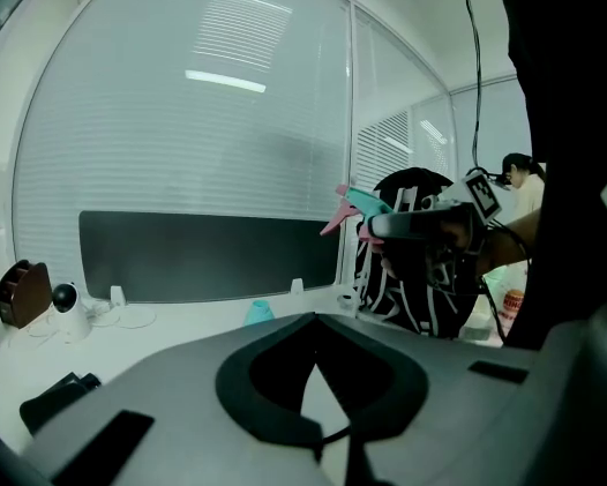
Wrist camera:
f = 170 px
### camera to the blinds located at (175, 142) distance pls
The blinds located at (175, 142) sits 0.389 meters from the camera.

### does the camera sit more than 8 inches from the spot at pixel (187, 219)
yes

